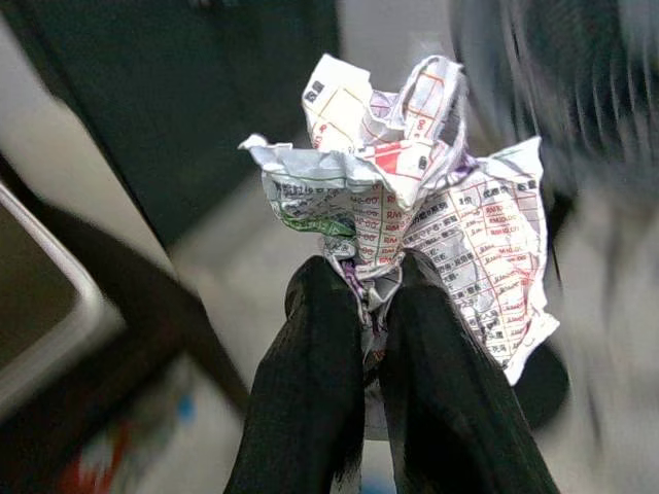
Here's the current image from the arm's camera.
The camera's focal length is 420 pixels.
Question: Please estimate how far the point at (51, 258) lies from the point at (515, 121).
[A] 52.9 centimeters
[B] 22.8 centimeters
[C] 34.7 centimeters
Answer: [C]

Question: Checking: how far is the point at (561, 96) from my camera right now?
[A] 28.8 centimeters
[B] 114.4 centimeters
[C] 228.0 centimeters
[D] 57.4 centimeters
Answer: [A]

Question: Determine whether the point at (389, 316) or the point at (51, 258) is closer to the camera.
[A] the point at (51, 258)
[B] the point at (389, 316)
Answer: [B]

Question: If you measured straight from the point at (348, 208) to the point at (561, 96) with a ruler, what would you get?
[A] 41.4 centimeters
[B] 28.1 centimeters
[C] 61.1 centimeters
Answer: [B]

Question: How distant is the point at (443, 298) from the point at (564, 35)?
[A] 9.7 centimeters
[B] 28.1 centimeters
[C] 16.5 centimeters
Answer: [B]

